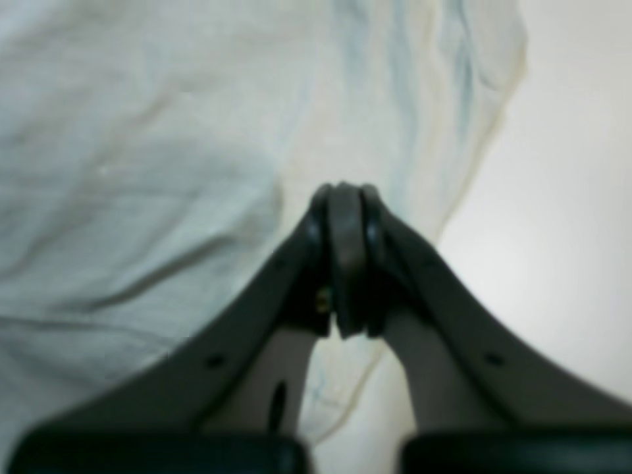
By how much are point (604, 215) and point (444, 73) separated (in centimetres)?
10.8

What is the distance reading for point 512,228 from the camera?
0.16 metres

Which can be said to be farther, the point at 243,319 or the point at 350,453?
the point at 350,453

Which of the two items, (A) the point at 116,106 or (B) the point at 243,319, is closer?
(B) the point at 243,319

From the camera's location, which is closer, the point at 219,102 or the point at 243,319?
the point at 243,319

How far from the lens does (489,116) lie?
0.16 meters

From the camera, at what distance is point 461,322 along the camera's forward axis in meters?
0.06

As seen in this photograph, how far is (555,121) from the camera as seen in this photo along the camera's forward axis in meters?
0.16

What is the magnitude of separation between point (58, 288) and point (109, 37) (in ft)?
0.32

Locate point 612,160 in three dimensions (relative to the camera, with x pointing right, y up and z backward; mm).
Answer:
(148, 38, -164)

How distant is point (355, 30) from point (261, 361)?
0.14 meters

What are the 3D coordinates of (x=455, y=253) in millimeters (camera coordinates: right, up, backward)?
(64, -8, -160)

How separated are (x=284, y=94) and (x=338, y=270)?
9.1 cm

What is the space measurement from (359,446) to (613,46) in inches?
8.94

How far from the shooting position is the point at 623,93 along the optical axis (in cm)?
16.2

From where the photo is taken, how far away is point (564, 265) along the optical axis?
16.6cm

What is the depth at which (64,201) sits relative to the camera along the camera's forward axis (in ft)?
0.48

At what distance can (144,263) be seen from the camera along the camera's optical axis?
151 millimetres

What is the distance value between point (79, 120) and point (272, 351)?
0.13 metres

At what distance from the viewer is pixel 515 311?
0.17 metres

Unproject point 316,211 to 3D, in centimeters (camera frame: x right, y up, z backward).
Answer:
(0.1, 0.7, -9.9)
